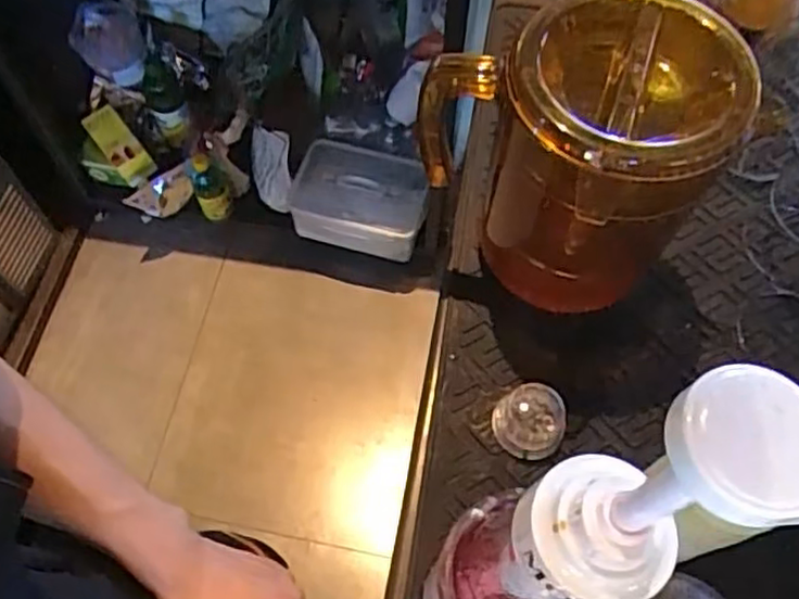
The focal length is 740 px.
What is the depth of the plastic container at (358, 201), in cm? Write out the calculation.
Edge pixels: (292, 182), (426, 216)
True size ≈ 28.1 cm
Size in the image = √((426 − 292)² + (216 − 182)²) = 138 px
Depth = focal length × true size / size in the image = 740 × 28.1 / 138 = 150.7 cm
